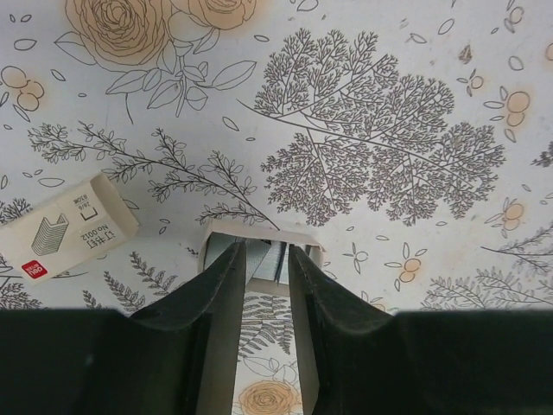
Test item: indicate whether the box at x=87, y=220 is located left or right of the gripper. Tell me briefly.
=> Looks like left.
